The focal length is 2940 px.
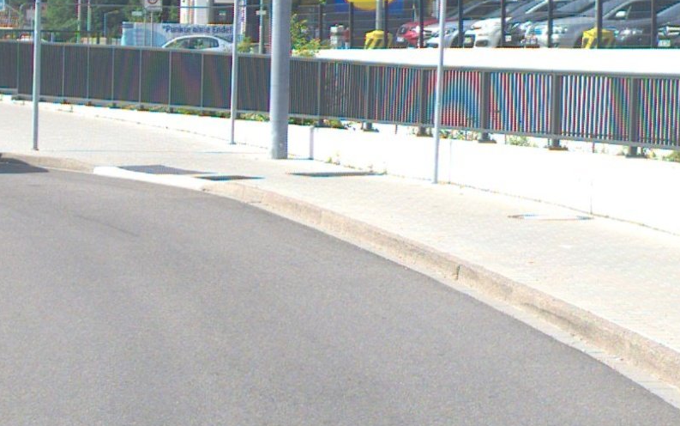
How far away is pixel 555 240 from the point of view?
23.6 metres

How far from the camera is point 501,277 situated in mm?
21012

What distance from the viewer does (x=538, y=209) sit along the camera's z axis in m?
27.5

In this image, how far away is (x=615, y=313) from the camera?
17.5 metres

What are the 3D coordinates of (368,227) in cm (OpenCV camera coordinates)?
(25, 13, 2643)

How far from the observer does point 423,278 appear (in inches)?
841

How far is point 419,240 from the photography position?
24253 mm

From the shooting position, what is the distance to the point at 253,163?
36.2m

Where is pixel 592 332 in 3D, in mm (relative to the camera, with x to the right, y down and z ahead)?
(1509, 713, 17581)

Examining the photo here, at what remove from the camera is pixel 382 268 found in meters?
22.2

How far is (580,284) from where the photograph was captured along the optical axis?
19.7 meters
